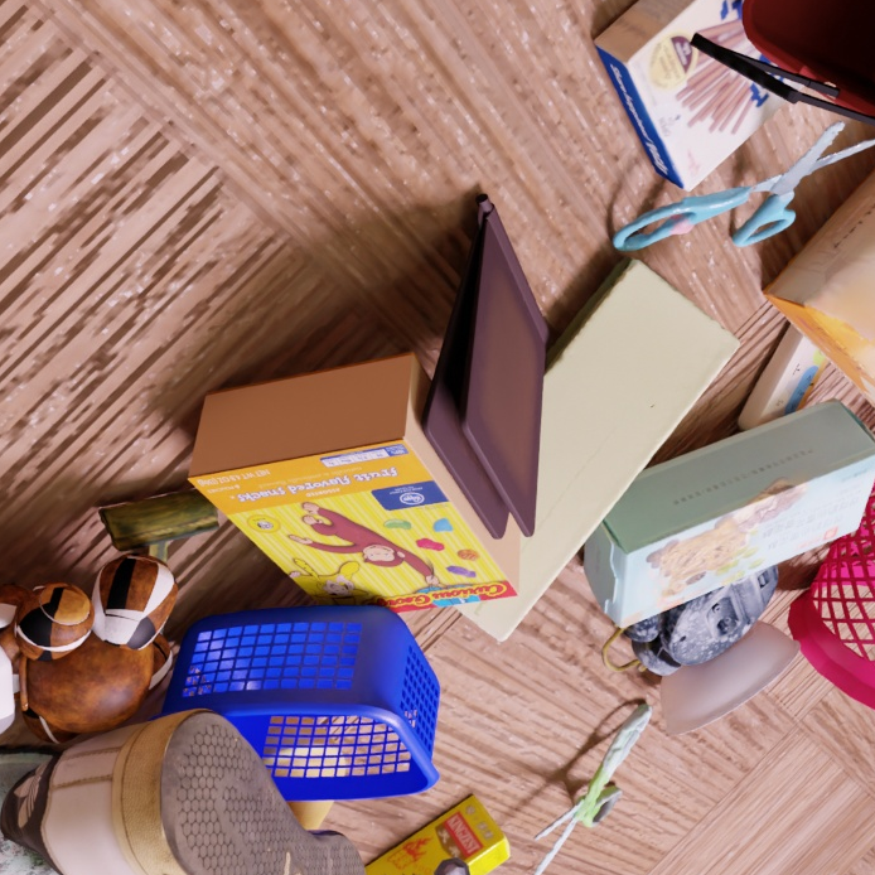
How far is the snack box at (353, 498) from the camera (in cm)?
48.3
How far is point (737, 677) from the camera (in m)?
0.775
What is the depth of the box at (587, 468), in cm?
56.4
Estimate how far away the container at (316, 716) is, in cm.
52.3
